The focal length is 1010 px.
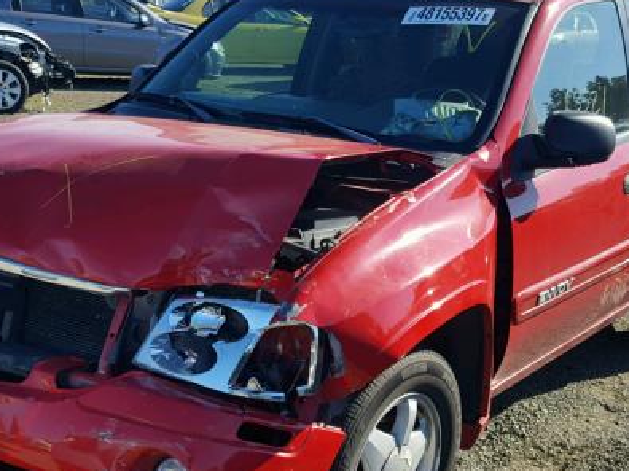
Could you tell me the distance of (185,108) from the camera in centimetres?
413

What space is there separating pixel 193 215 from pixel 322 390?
1.96ft

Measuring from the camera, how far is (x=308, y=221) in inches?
124

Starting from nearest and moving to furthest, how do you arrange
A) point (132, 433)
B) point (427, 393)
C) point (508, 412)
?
point (132, 433), point (427, 393), point (508, 412)

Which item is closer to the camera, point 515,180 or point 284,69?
point 515,180

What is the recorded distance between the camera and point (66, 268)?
273cm

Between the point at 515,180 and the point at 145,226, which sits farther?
the point at 515,180

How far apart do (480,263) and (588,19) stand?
149 centimetres

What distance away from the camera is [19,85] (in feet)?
39.4

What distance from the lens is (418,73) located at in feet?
12.9

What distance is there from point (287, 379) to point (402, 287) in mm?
468

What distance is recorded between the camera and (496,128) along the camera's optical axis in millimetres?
3620

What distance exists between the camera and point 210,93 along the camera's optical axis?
14.0ft

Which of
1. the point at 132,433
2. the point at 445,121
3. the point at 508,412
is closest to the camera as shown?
the point at 132,433

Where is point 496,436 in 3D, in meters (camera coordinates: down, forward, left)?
(0.87, 4.37, -0.79)

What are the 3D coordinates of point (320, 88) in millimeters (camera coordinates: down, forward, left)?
(-588, 4093, -25)

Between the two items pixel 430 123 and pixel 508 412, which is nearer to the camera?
pixel 430 123

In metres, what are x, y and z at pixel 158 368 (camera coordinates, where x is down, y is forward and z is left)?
(0.35, 2.64, 0.41)

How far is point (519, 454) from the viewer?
4.23m

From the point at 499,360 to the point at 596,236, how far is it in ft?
2.41

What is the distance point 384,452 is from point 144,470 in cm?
80

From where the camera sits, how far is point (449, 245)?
3138 millimetres

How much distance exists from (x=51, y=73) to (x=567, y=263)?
9.85 metres
